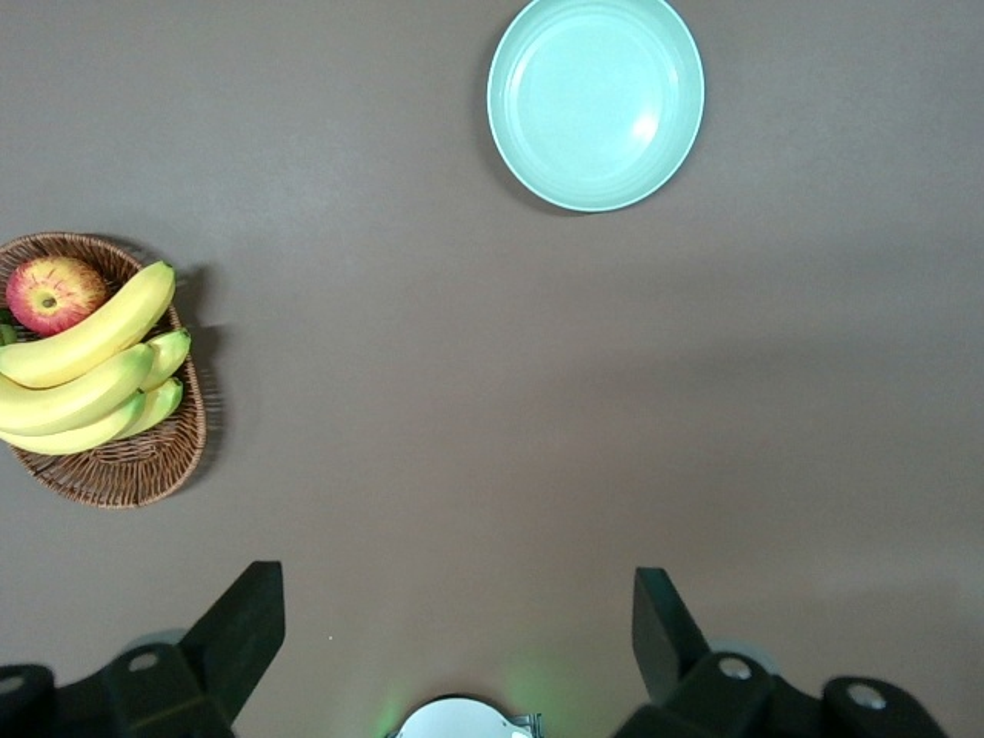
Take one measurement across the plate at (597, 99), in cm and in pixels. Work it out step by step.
Real size ≈ 20.0 cm
Edge pixels: (486, 106), (703, 106)
Apparent size = 703 - 486 = 217 px
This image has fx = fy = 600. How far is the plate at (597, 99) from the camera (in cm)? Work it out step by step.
Depth = focal length × real size / apparent size = 600 × 20.0 / 217 = 55.3 cm
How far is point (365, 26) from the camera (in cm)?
54.0
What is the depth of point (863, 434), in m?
0.653
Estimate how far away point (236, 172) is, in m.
0.566
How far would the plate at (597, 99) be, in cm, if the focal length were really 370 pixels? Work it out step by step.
Depth = focal length × real size / apparent size = 370 × 20.0 / 217 = 34.1 cm
